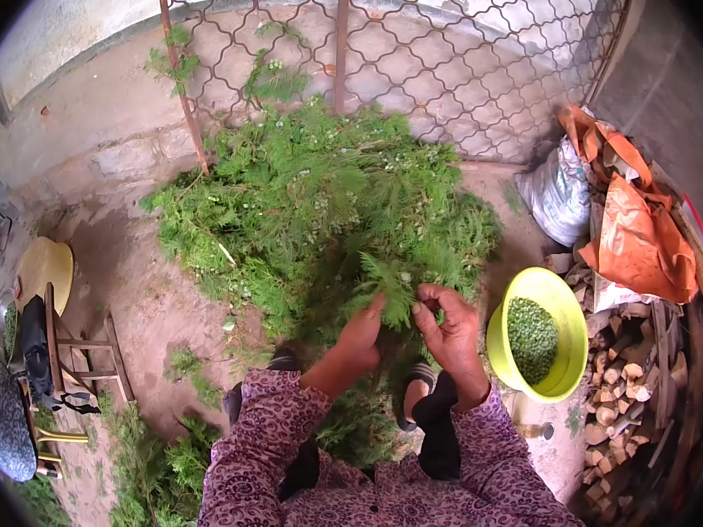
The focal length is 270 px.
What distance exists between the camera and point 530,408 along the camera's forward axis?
73.2 centimetres

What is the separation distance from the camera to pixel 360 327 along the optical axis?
332 millimetres

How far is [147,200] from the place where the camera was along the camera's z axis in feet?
2.908

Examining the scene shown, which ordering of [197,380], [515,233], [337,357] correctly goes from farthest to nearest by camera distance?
[515,233] > [197,380] > [337,357]

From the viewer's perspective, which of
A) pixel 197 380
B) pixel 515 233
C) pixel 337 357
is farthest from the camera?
pixel 515 233

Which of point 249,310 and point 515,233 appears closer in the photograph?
point 249,310

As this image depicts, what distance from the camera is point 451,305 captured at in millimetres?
296

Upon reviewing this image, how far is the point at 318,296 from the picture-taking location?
780 millimetres

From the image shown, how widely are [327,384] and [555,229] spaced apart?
48.91 inches

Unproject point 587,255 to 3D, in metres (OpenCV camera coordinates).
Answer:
(0.929, -0.032, 0.759)

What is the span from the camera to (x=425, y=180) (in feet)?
2.618

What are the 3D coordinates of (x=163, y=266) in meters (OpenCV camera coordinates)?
(-0.687, 0.013, 0.811)

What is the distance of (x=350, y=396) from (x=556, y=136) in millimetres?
1499

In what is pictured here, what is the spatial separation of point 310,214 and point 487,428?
66.8 centimetres

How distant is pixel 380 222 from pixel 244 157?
1.801ft

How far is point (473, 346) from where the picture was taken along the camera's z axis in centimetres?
29.7

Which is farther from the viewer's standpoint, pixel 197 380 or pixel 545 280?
pixel 545 280

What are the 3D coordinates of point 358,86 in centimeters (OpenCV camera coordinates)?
(2.7, -67.1, 86.7)

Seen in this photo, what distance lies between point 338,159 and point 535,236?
39.55 inches

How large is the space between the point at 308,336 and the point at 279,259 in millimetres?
241

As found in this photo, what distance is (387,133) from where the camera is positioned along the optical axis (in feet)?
2.966

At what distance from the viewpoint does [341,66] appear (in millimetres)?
705

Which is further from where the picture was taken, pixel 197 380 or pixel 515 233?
pixel 515 233
